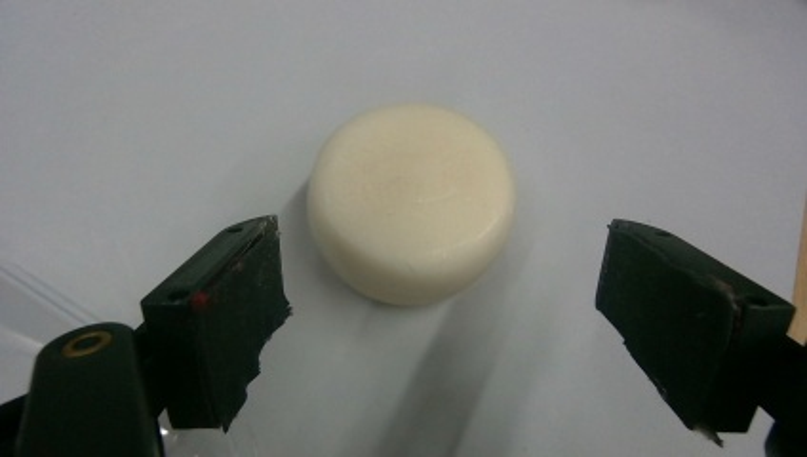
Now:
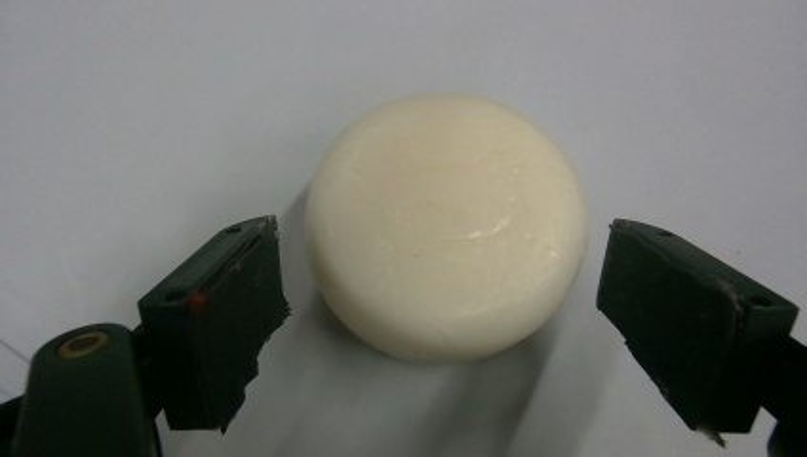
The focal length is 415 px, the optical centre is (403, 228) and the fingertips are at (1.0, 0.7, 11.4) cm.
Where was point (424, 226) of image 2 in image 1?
[395, 194]
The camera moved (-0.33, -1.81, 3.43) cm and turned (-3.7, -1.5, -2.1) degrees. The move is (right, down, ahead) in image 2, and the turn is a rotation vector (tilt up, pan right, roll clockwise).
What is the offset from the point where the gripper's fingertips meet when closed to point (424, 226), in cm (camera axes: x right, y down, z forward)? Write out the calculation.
Same point in image 1: (395, 194)
Lens distortion: small
Without the rotation = (395, 194) rotated by (3.7, 1.5, 2.1) degrees = (408, 167)
Shift in y = 167 − 226 = -59 px
Pixels from centre = 167 − 228 = -61 px
Depth = (focal length × move down − pixels from centre × move ahead) ÷ shift = (415 × (-1.81) − (-61) × 3.43) ÷ (-59) = (-751.15 − (-209.23)) ÷ (-59) = -541.92 ÷ (-59) = 9.2 cm
Right of the camera = (x − centre x) × depth ÷ focal length = (424 − 403) × 9.2 ÷ 415 = 0.5 cm
Down from the camera = (y − centre y) × depth ÷ focal length = (226 − 228) × 9.2 ÷ 415 = 0.0 cm
From the fingertips = (right, down, depth) − fingertips = (0.5, 0.0, 9.2) − (1.0, 0.7, 11.4) = (-0.5, -0.7, -2.2) cm
Is that point where the fingertips would close? maybe
